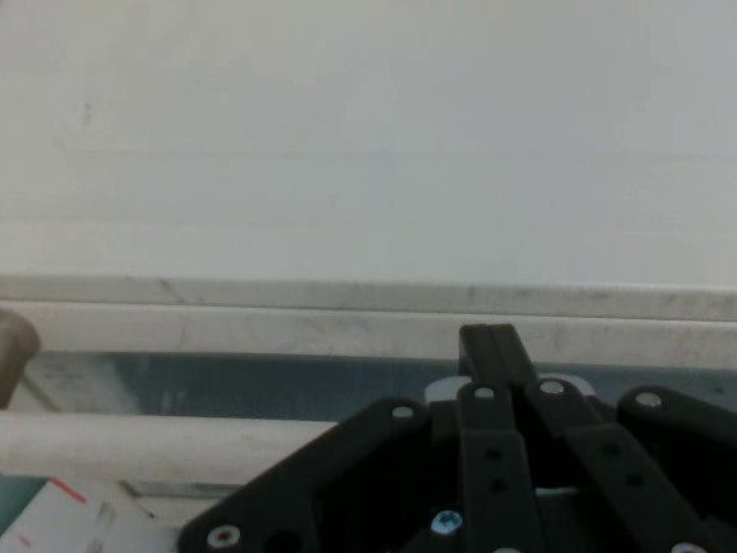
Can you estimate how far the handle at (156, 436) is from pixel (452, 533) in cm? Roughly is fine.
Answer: 14 cm
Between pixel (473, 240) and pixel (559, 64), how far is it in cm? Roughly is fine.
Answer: 9 cm
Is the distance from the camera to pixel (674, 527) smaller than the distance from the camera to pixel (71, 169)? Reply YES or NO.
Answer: YES
